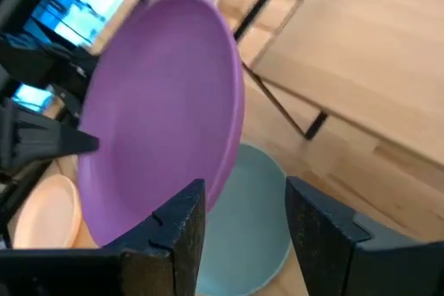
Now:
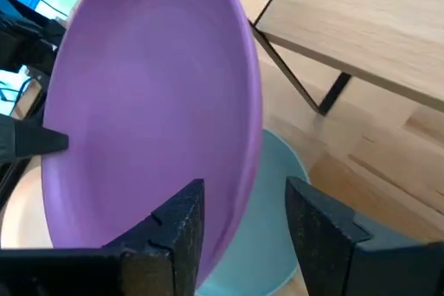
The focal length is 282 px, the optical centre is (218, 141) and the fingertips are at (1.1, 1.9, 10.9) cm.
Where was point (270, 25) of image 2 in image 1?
[263, 70]
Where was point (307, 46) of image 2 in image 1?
[292, 88]
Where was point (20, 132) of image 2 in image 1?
[63, 134]
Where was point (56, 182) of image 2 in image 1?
[89, 177]
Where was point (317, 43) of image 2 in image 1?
[301, 88]
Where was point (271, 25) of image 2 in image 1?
[264, 70]
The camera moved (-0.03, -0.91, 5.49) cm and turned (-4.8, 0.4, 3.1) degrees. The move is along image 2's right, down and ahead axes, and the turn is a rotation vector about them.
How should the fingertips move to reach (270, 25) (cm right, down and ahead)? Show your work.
In image 1: (263, 70)
Lens distortion: small
With the camera's turn undone = (263, 70) rotated by (4.8, -0.4, -3.1) degrees = (257, 42)
Parallax in y = 42 - 25 = 17 px
Pixels from centre = 42 - 141 = -99 px
Depth = (focal length × move down - pixels from centre × move ahead) / parallax = (282 × (-0.91) - (-99) × 5.49) / 17 = (-256.62 - (-543.51)) / 17 = 286.89 / 17 = 16.9 cm
Right of the camera = (x - centre x) × depth / focal length = (270 - 218) × 16.9 / 282 = 3.1 cm
Down from the camera = (y - centre y) × depth / focal length = (25 - 141) × 16.9 / 282 = -7.0 cm
Offset = (right, down, depth) - fingertips = (3.1, -7.0, 16.9) - (1.1, 1.9, 10.9) = (2.0, -8.9, 6.0) cm
Between the fingers? no
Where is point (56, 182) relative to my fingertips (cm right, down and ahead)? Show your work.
In image 1: (89, 177)
Lens distortion: small
With the camera's turn undone = (89, 177) rotated by (4.8, -0.4, -3.1) degrees = (89, 160)
Parallax in x = 89 - 56 = 33 px
Pixels from centre = 89 - 218 = -129 px
Depth = (focal length × move right - pixels from centre × move ahead) / parallax = (282 × (-0.03) - (-129) × 5.49) / 33 = (-8.46 - (-708.21)) / 33 = 699.75 / 33 = 21.2 cm
Right of the camera = (x - centre x) × depth / focal length = (56 - 218) × 21.2 / 282 = -12.2 cm
Down from the camera = (y - centre y) × depth / focal length = (182 - 141) × 21.2 / 282 = 3.1 cm
Offset = (right, down, depth) - fingertips = (-12.2, 3.1, 21.2) - (1.1, 1.9, 10.9) = (-13.3, 1.2, 10.3) cm
Between the fingers? no
